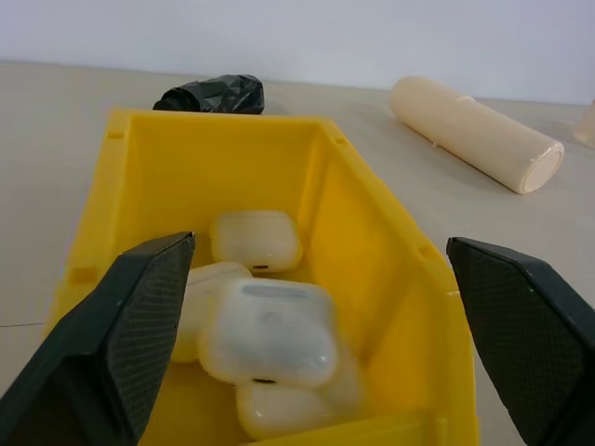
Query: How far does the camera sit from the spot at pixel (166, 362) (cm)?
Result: 7.8 centimetres
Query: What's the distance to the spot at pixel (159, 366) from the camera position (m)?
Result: 0.073 metres
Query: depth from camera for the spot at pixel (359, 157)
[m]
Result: 0.201 metres
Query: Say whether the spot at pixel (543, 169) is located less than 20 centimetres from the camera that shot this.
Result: Nope
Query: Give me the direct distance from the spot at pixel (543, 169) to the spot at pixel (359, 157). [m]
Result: 0.294 metres
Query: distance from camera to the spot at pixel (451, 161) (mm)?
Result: 450 millimetres
